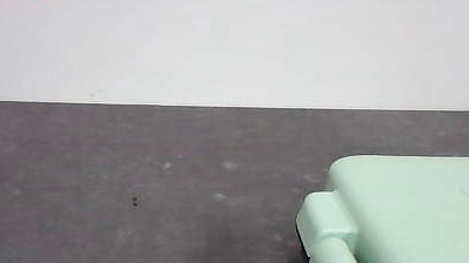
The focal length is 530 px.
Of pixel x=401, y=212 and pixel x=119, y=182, pixel x=401, y=212 is higher.
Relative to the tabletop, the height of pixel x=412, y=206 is 8.7 centimeters.
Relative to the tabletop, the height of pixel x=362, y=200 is 8.5 centimeters.
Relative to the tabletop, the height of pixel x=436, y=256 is 8.7 centimeters.
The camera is 22.1 centimeters above the tabletop.
